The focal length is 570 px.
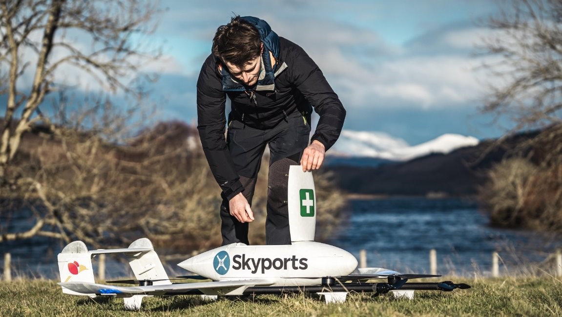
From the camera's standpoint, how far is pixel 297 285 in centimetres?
494

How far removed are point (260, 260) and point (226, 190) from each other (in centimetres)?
75

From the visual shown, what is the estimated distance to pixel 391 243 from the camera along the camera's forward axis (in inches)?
2201

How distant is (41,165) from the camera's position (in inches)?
747

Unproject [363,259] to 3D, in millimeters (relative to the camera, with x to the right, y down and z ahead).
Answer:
(3141, 3842, 21844)

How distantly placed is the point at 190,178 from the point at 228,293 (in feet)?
65.6

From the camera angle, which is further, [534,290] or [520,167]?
[520,167]

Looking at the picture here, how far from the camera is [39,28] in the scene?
18.0m

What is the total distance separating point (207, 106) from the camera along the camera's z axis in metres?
5.24

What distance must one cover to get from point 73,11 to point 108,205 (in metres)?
6.56

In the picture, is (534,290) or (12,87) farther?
(12,87)

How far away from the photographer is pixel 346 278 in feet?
16.3

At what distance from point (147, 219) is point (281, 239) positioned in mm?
15877

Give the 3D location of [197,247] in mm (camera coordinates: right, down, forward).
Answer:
(-4885, 5155, 33188)

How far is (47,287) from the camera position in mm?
6844

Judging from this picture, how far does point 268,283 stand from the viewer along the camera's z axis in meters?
4.85

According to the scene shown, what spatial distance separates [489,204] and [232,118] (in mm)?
50624

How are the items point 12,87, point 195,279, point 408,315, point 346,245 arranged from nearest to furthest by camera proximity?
point 408,315
point 195,279
point 12,87
point 346,245

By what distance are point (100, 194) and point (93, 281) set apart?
15.4 metres

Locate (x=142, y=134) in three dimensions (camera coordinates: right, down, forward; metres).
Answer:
(-4.74, -0.81, 19.50)

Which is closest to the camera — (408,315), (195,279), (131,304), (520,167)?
(408,315)

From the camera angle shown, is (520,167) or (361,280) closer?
(361,280)

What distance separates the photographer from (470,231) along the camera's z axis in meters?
67.9
